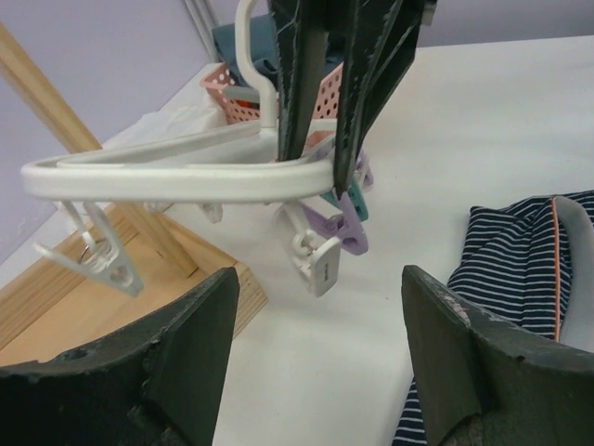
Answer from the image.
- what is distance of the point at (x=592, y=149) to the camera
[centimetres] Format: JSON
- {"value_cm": 39.5}
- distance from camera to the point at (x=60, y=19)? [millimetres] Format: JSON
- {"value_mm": 608}
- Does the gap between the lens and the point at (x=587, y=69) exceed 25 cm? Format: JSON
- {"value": true}
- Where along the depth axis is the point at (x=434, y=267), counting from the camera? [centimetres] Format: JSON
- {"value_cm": 35.8}
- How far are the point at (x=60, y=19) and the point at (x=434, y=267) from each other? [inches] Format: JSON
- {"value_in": 24.8}
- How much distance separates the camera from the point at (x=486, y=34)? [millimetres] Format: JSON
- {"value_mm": 631}
